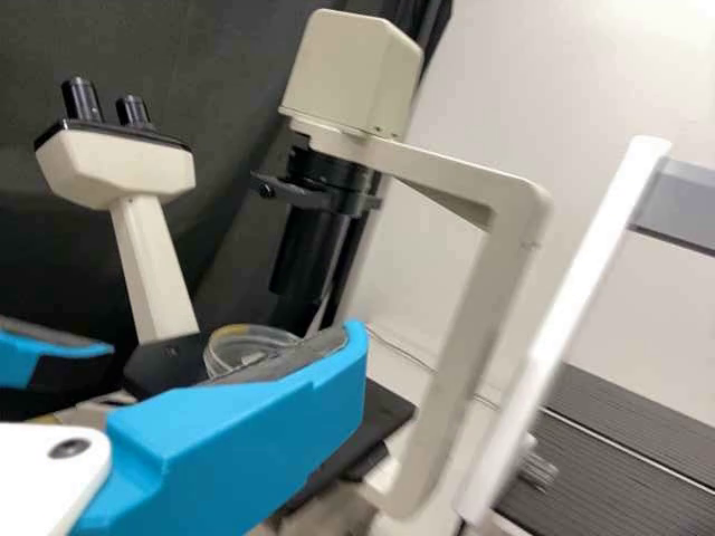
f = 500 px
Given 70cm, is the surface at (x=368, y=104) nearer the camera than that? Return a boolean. true
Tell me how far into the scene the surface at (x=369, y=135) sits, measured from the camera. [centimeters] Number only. 33.8
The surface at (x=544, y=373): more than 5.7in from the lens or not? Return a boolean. true
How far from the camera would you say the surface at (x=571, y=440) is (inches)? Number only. 21.7
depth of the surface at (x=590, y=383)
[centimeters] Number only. 76.4
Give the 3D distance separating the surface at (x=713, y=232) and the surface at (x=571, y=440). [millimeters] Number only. 310
